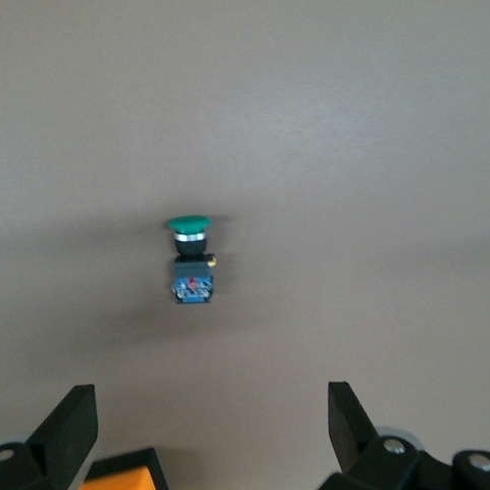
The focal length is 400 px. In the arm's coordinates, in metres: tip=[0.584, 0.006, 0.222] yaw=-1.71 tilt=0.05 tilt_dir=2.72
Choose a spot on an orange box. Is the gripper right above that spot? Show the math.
Orange box: pixel (125, 469)
Where the gripper would land: (227, 270)
Offset right in the picture ≈ -0.107 m
Offset up in the picture ≈ -0.202 m
Picture right, in the arm's axes = (cos(yaw), sin(yaw)) = (cos(-1.71), sin(-1.71)) = (-0.139, -0.990)
Picture up, in the arm's axes = (-sin(yaw), cos(yaw)) = (0.990, -0.139)
Move = offset right × picture right + offset up × picture up = -0.107 × (-0.139, -0.990) + (-0.202) × (0.990, -0.139) = (-0.185, 0.134) m
New position = tip + move = (0.584, 0.006) + (-0.185, 0.134) = (0.399, 0.140) m
Distance to move = √((-0.185)² + 0.134²) = 0.228 m
Lined up (within 0.02 m)? 0.228 ≥ 0.02, so no
